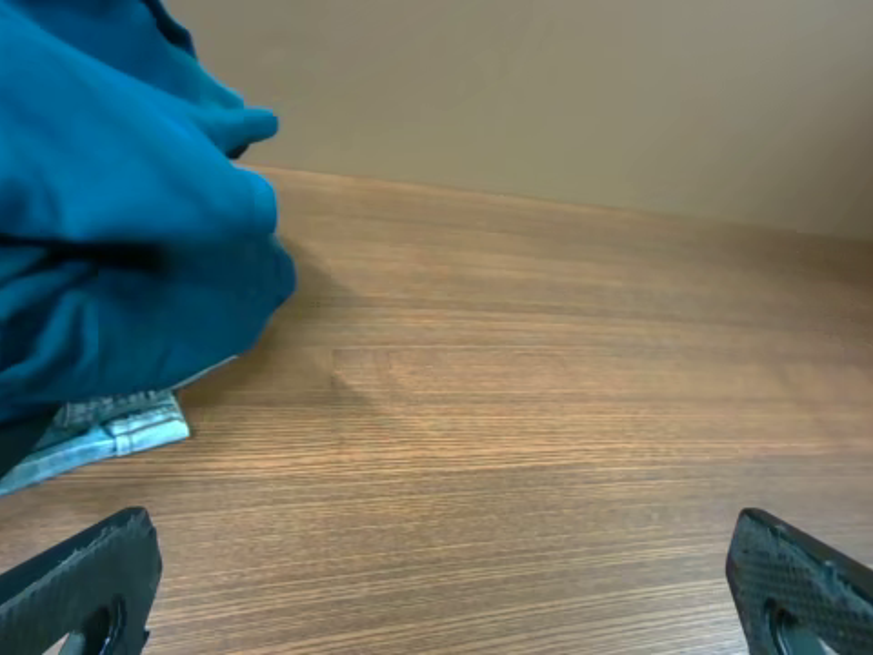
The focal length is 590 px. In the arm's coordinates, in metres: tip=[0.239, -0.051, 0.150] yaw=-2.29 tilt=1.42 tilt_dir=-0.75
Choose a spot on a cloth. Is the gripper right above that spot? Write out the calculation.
Cloth: at (80, 266)
Going straight down, the gripper lands: below the picture
Gap right in the picture ≈ -0.143 m
Gap up in the picture ≈ 0.158 m
Picture right, in the arm's axes = (cos(yaw), sin(yaw)) = (cos(-2.29), sin(-2.29)) = (-0.659, -0.752)
Picture up, in the arm's axes = (-sin(yaw), cos(yaw)) = (0.752, -0.659)
Move = gap right · picture right + gap up · picture up = -0.143 · (-0.659, -0.752) + 0.158 · (0.752, -0.659) = (0.213, 0.003) m
New position = tip + move = (0.239, -0.051) + (0.213, 0.003) = (0.452, -0.048) m
Distance to move = √(0.213² + 0.003²) = 0.213 m
Lined up (within 0.02 m)? 0.213 ≥ 0.02, so no
